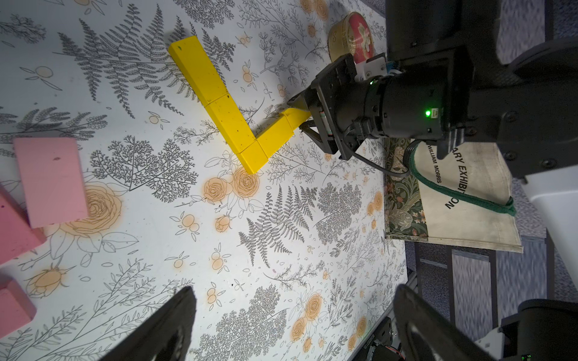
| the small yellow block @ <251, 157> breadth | 33 millimeters |
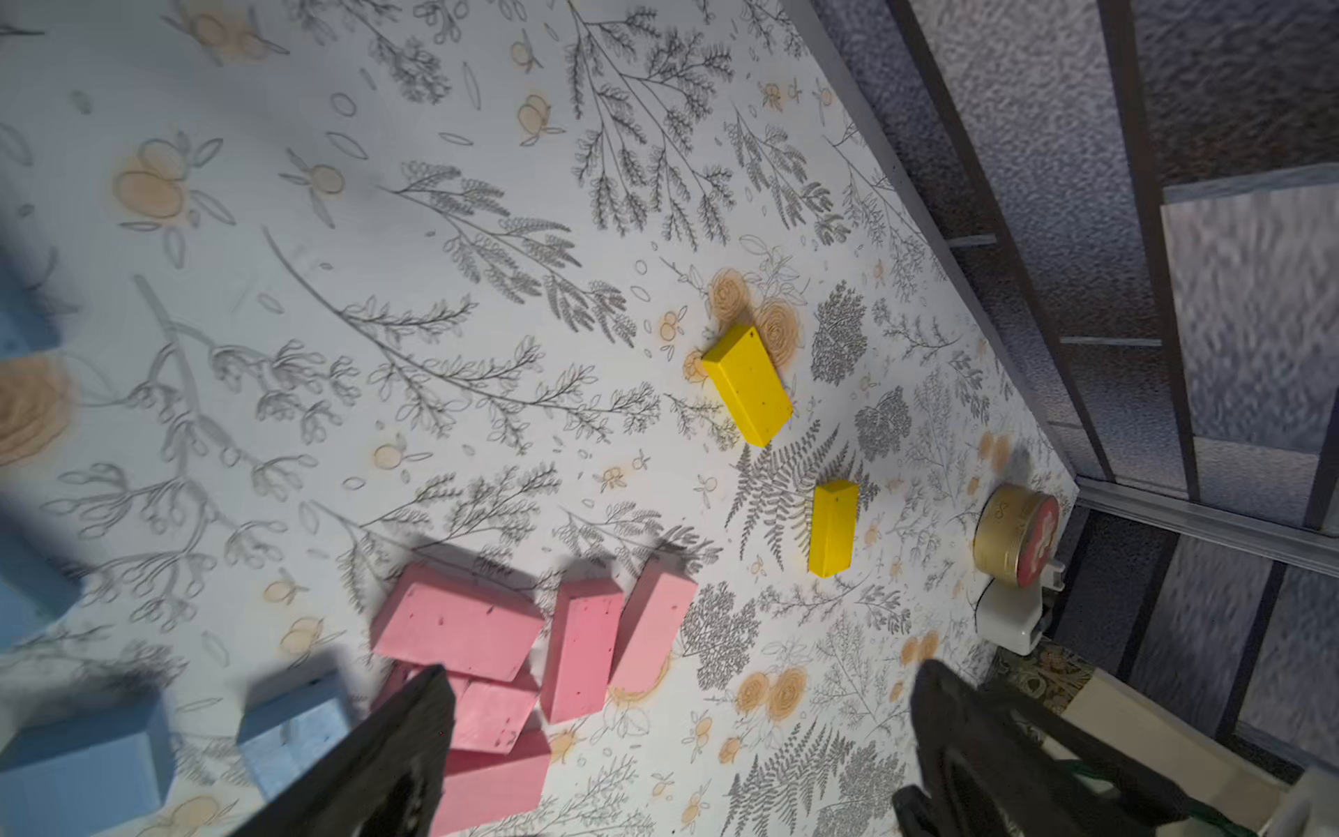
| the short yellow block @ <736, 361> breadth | 34 millimeters |
